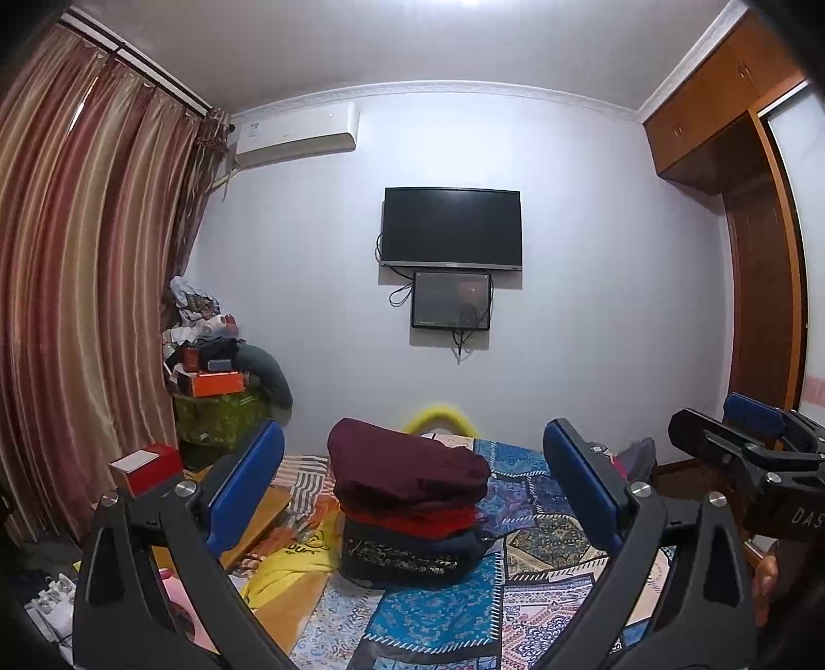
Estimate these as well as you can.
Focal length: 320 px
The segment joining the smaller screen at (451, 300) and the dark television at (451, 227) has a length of 0.4 meters.
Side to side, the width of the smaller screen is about 0.4 meters.
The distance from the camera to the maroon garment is 0.5 meters.
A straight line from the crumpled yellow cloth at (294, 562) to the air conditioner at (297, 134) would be 1.9 meters long.
